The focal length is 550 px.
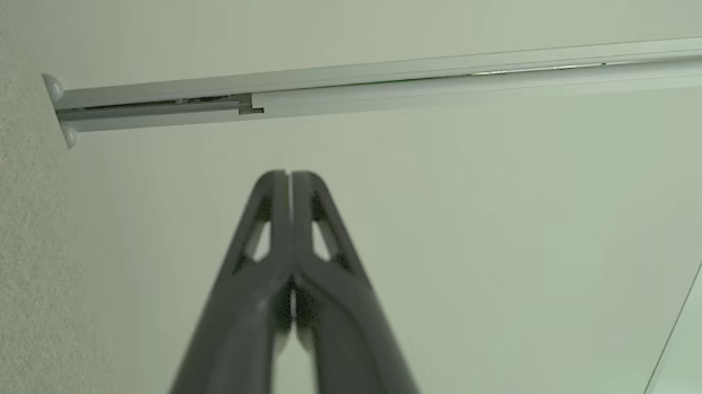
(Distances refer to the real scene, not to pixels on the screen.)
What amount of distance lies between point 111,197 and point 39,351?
0.519 metres

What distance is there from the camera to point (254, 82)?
28.57 inches

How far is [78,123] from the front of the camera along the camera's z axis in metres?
0.722

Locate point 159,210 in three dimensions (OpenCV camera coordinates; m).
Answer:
(-0.288, 0.020, 0.817)

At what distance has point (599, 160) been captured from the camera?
2.877ft

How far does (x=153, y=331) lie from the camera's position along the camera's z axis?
96.1 centimetres

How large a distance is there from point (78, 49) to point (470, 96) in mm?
527

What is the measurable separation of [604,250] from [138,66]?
0.820m

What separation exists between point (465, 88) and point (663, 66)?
274 mm

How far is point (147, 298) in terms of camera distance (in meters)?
0.915

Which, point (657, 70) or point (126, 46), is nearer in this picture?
point (126, 46)

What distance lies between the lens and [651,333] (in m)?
1.156

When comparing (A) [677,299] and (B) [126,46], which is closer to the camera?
(B) [126,46]

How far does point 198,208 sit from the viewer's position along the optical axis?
32.52 inches

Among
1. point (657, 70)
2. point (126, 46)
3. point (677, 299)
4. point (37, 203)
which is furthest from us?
point (677, 299)

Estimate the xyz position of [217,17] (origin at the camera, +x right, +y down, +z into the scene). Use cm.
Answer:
(-16.6, -22.7, 66.4)

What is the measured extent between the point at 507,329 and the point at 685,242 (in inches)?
13.64

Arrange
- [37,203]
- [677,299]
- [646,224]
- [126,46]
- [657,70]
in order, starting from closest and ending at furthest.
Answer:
[37,203], [126,46], [657,70], [646,224], [677,299]

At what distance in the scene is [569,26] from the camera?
742 mm

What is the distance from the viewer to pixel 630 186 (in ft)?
3.009

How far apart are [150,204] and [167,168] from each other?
0.071 meters

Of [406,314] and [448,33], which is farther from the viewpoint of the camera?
[406,314]

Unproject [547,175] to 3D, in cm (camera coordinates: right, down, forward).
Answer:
(30.4, -3.6, 87.8)
